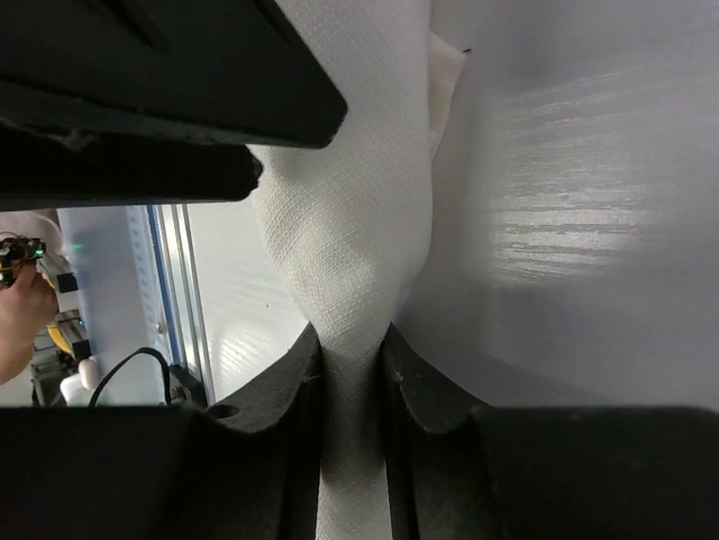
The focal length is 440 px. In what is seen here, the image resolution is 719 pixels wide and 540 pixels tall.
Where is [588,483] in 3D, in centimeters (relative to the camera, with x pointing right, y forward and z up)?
(1.7, 3.1, -1.5)

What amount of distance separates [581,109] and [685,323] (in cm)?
4.7

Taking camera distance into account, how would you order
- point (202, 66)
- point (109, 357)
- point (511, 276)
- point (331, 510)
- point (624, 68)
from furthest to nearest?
point (109, 357)
point (331, 510)
point (511, 276)
point (624, 68)
point (202, 66)

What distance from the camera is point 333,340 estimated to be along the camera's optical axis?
121 millimetres

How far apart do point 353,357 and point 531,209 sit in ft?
0.20

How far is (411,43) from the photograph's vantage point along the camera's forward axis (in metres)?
0.11

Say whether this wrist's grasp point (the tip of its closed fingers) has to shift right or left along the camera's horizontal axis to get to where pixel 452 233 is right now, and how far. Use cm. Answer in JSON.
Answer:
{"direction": "right", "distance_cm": 2.8}

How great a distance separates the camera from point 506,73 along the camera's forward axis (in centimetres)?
10.1

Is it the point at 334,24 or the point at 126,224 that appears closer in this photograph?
the point at 334,24

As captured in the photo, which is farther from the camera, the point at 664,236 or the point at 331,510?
the point at 331,510

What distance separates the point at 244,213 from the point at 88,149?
0.13 meters

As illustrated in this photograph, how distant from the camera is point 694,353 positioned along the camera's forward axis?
8.3 centimetres

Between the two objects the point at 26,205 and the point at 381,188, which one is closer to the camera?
the point at 26,205

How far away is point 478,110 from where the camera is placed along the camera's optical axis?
108 mm

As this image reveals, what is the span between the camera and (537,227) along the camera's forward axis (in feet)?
0.34

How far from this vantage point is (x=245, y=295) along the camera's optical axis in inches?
9.18

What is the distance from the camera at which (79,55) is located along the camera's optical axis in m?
0.05

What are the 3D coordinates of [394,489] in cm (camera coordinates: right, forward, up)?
(0.9, 10.6, -5.3)

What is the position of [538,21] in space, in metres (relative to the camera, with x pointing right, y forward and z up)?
(0.039, 0.093, 0.053)

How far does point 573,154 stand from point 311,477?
9.3 cm

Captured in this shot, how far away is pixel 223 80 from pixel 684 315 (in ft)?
0.30

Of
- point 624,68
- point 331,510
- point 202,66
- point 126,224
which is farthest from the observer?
point 126,224

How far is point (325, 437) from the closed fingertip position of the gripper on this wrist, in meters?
0.04

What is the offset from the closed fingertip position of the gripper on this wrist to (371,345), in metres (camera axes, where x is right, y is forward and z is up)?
(0.006, -0.027, 0.000)

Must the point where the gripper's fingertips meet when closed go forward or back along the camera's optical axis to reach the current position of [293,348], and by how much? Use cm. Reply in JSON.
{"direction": "back", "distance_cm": 2.9}

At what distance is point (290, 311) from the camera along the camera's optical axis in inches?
7.87
